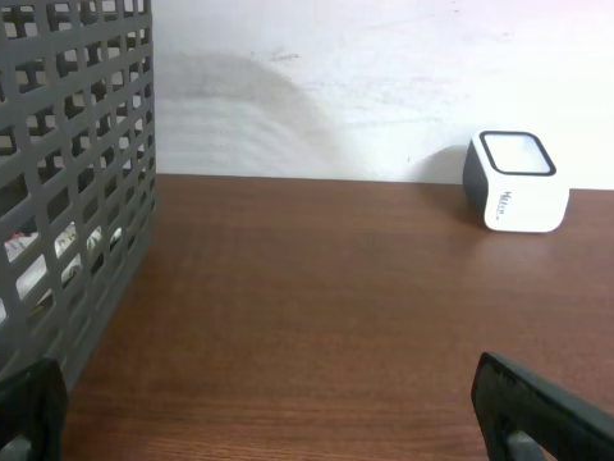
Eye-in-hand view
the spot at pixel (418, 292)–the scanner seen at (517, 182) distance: 19.4 cm
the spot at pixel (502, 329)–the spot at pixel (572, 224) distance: 25.7 cm
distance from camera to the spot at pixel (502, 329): 37.5 cm
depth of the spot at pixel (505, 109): 58.9 cm
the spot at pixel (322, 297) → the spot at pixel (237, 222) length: 17.4 cm
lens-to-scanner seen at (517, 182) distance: 49.6 cm
